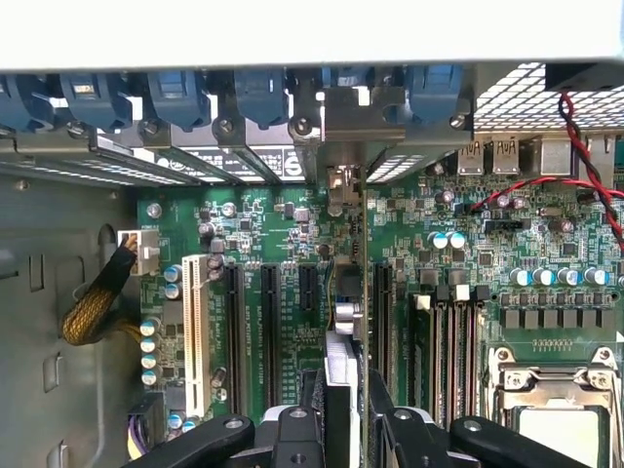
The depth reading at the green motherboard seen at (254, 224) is 213 millimetres.
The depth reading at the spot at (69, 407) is 167 millimetres.
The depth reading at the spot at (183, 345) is 216 millimetres.
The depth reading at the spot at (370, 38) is 59 millimetres.
